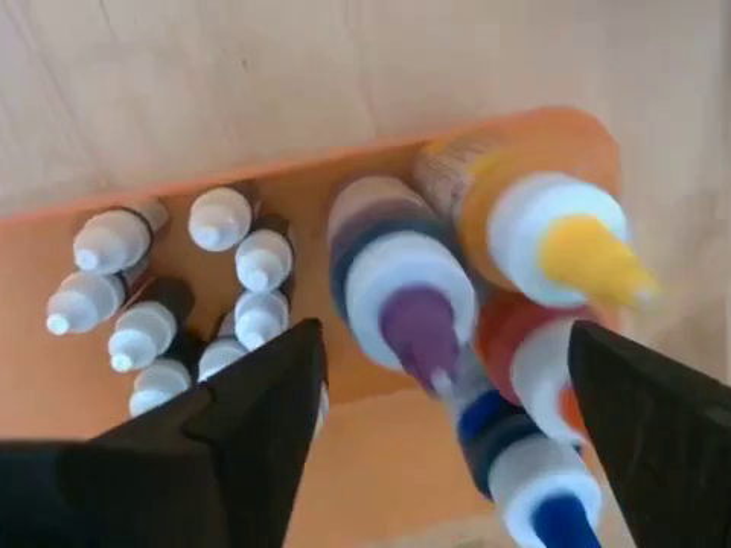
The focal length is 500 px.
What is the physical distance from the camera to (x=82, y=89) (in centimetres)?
17.1

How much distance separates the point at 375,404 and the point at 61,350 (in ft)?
0.423

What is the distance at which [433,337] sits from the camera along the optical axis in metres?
0.094

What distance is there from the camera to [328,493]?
0.781ft

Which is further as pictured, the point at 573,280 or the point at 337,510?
the point at 337,510

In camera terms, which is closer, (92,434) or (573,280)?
(573,280)

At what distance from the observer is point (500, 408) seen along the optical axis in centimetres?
14.4

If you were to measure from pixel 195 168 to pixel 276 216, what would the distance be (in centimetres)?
3.3

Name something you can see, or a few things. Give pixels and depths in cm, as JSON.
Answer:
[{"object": "food coloring bottles", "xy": [244, 261], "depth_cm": 15.3}]

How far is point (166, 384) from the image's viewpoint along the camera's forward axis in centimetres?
16.7

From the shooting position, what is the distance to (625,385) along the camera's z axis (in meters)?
0.081

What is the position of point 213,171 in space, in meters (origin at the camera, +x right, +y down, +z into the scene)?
(-0.055, -0.037, 0.183)

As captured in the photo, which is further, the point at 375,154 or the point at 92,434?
the point at 92,434

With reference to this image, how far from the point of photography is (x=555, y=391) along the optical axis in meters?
0.112

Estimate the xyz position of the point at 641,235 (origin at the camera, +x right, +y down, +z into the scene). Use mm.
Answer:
(121, -17, 206)

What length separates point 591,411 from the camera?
0.093 m

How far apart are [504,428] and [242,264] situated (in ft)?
0.301

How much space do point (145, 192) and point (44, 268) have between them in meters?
0.048
